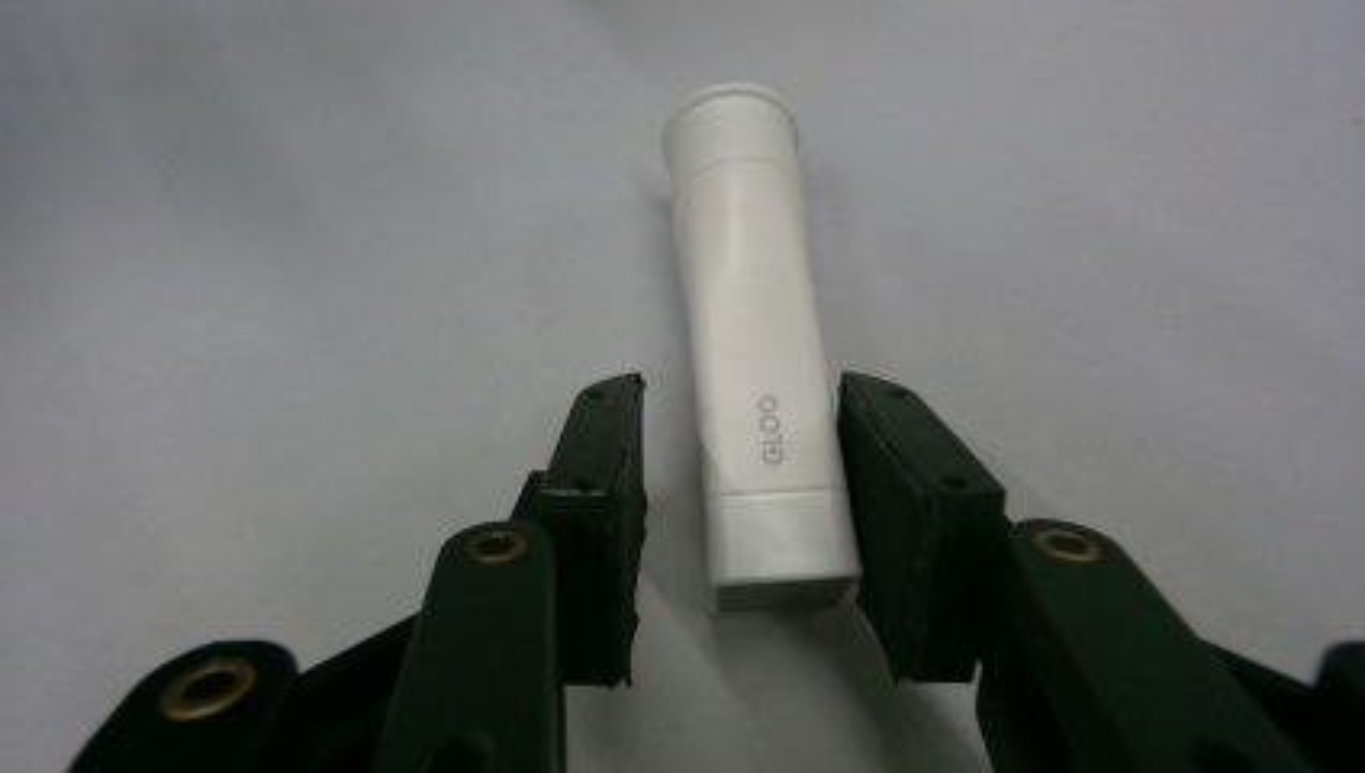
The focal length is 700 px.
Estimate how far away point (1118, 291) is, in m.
0.13
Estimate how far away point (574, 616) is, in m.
0.07
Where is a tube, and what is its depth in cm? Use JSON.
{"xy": [758, 352], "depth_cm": 10.2}
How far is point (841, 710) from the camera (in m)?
0.10
